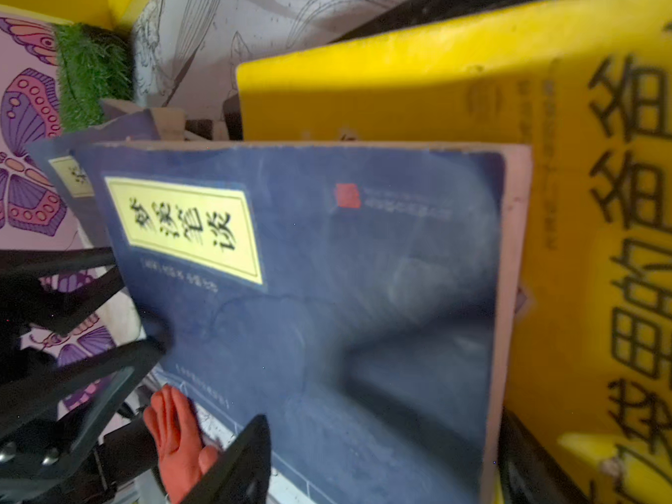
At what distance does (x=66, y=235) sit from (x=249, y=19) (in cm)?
65.0

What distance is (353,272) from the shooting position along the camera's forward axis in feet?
0.281

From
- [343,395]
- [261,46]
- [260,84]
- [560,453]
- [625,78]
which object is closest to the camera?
[625,78]

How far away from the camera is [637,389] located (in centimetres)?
6.4

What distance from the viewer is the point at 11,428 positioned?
15.4cm

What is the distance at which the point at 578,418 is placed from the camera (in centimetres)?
7.5

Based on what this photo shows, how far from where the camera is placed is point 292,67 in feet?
0.384

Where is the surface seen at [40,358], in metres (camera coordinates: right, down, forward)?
(-0.163, 0.056, 0.215)

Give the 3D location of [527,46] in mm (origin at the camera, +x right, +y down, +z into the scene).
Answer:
(40, -40, 64)

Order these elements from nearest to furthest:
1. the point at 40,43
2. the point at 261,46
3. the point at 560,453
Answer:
the point at 560,453 < the point at 261,46 < the point at 40,43

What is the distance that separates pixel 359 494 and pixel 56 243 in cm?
76.4

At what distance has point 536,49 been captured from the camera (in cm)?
6.3

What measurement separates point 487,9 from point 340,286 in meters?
0.079

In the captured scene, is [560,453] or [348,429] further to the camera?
[348,429]

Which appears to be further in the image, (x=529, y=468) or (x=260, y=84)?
(x=260, y=84)

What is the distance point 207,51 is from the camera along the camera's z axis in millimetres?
262

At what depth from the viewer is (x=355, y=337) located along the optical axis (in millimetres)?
93

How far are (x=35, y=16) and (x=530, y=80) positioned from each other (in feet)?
1.438

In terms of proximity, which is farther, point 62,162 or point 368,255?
point 62,162

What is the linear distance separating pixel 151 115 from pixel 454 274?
0.616ft

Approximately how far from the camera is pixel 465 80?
7.5cm

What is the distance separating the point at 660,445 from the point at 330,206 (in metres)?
0.088

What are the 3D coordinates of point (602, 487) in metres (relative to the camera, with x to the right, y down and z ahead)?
(0.065, 0.053, 0.074)
